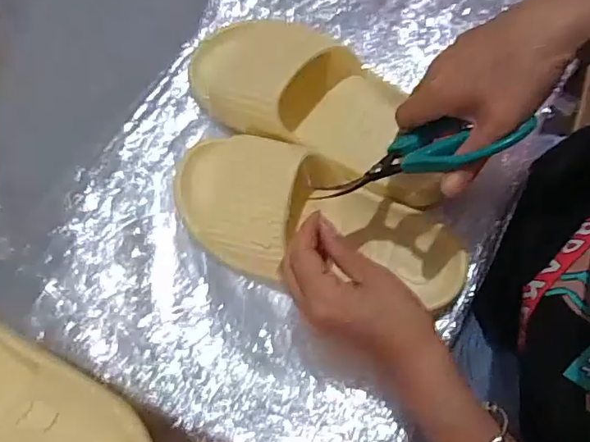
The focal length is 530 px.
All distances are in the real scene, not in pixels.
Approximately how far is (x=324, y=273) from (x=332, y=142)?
155 millimetres

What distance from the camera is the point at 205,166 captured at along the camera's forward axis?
454 mm

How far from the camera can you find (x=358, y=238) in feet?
1.374

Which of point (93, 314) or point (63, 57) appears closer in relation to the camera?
point (93, 314)

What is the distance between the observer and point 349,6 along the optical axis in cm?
49.8

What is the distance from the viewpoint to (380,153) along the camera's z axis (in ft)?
1.479

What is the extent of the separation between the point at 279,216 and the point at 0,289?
0.829 feet

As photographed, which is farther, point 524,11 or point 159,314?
point 159,314

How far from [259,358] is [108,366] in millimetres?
119

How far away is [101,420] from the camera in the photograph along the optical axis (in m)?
0.409

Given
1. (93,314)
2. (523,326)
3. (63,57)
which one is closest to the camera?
(523,326)

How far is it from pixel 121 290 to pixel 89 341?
1.81 inches

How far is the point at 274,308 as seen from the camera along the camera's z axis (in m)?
0.422

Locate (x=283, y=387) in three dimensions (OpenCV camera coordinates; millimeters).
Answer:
(-8, 128, 402)

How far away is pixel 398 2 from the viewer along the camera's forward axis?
0.487 metres

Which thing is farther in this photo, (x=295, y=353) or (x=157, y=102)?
(x=157, y=102)

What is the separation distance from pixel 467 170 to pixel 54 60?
1.356 feet

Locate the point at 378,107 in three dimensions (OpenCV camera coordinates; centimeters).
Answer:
(7.2, -9.4, 45.5)

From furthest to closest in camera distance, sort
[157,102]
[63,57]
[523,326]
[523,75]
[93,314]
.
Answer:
[63,57] → [157,102] → [93,314] → [523,326] → [523,75]

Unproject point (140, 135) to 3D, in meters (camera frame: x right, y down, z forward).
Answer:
(-0.130, -0.071, 0.486)

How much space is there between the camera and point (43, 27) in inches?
21.54

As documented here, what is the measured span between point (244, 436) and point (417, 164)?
0.775 feet

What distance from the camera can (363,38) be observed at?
19.23 inches
